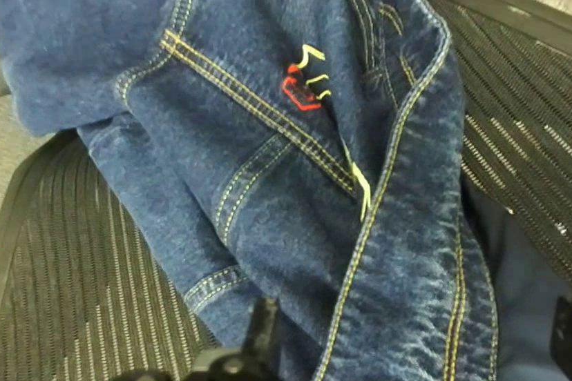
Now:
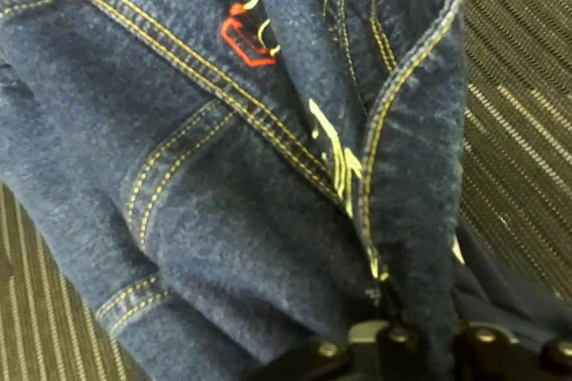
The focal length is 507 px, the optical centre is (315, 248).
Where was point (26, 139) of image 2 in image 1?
[137, 168]
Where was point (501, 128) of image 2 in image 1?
[496, 157]
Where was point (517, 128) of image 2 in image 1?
[509, 157]
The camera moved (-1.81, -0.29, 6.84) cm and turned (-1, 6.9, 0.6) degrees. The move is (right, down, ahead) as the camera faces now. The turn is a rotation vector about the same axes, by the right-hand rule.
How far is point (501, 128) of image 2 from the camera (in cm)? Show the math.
Same point in image 1: (496, 157)
Lens distortion: small
Corrected for the turn = (496, 157) rotated by (1, -6.9, -0.6) degrees = (429, 150)
Shift in x = 429 - 501 = -72 px
Pixels from centre = 429 - 315 = 114 px
Depth = (focal length * move right - pixels from centre * move ahead) / shift = (507 * (-1.81) - 114 * 6.84) / (-72) = (-917.67 - 779.76) / (-72) = -1697.43 / (-72) = 23.6 cm
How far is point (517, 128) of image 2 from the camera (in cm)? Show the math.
Same point in image 1: (509, 157)
Lens distortion: small
Corrected for the turn = (509, 157) rotated by (1, -6.9, -0.6) degrees = (441, 150)
Shift in x = 441 - 517 = -76 px
Pixels from centre = 441 - 315 = 126 px
Depth = (focal length * move right - pixels from centre * move ahead) / shift = (507 * (-1.81) - 126 * 6.84) / (-76) = (-917.67 - 861.84) / (-76) = -1779.51 / (-76) = 23.4 cm
